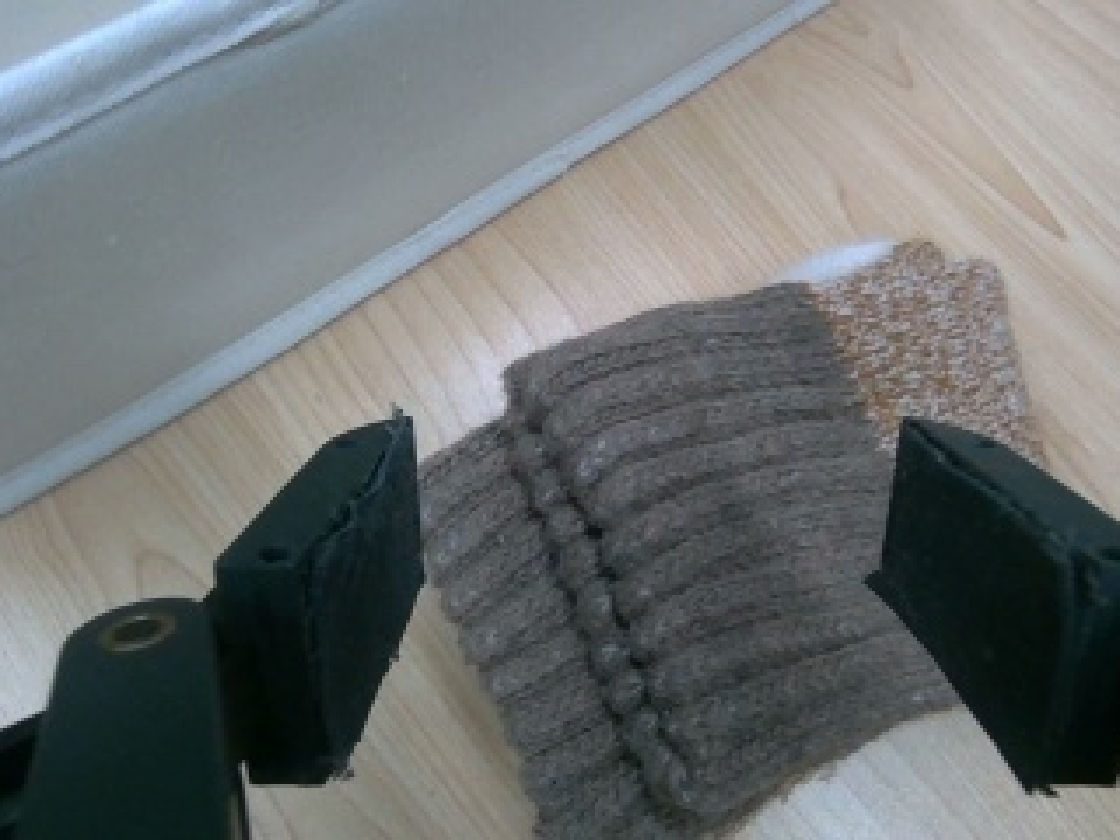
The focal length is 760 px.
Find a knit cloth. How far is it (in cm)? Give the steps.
Position in the image: (656, 512)
Edges: (670, 308), (835, 755)
Size in pixels = sqrt((835 - 670)**2 + (755 - 308)**2) = 476 px
Real size ~ 8.3 cm
Depth = focal length * real size / size in pixels = 760 * 8.3 / 476 = 13.3 cm
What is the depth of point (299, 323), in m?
0.21
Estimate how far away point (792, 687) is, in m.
0.12
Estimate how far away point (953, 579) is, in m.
0.08
